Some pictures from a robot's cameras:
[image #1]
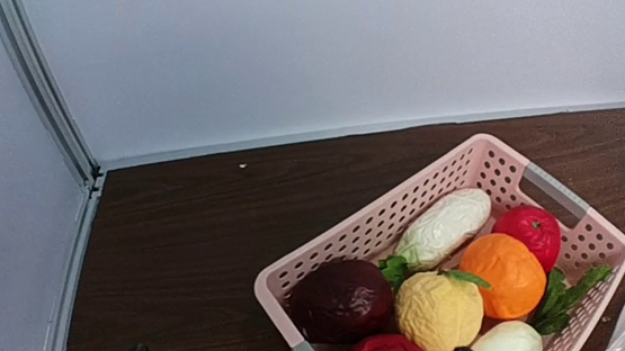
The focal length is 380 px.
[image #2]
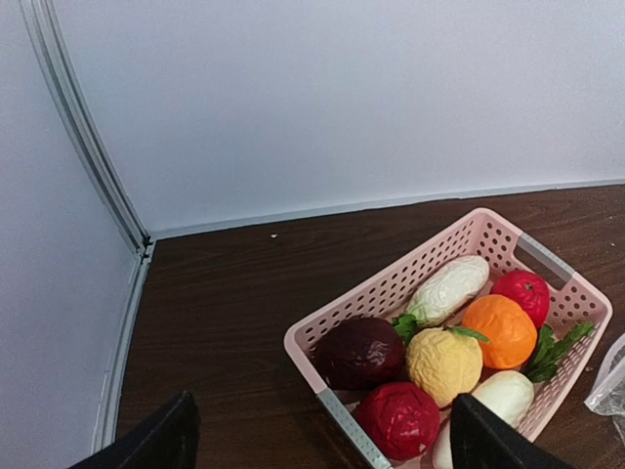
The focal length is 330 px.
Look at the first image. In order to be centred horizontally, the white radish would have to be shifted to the left.
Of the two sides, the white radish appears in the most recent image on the right.
